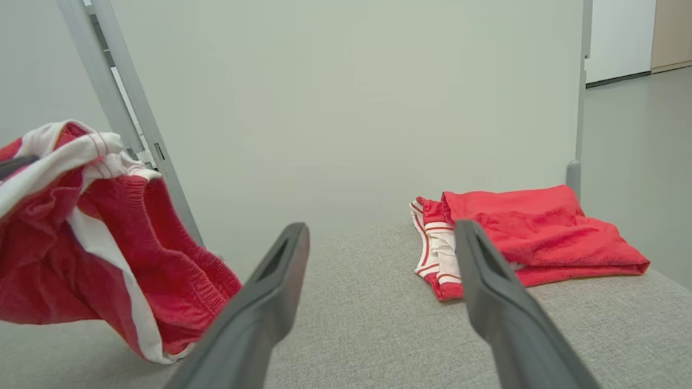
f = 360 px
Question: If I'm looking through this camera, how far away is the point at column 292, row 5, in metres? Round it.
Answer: About 0.70 metres.

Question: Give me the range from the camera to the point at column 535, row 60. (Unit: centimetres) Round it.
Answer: Roughly 82 centimetres.

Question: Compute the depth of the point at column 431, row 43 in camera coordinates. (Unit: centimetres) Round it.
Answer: It's about 77 centimetres away.

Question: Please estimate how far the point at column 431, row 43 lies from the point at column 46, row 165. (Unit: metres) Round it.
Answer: It comes to 0.72 metres.

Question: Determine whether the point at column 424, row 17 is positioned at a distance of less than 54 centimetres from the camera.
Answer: No

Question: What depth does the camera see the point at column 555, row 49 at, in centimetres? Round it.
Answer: Roughly 82 centimetres from the viewpoint.

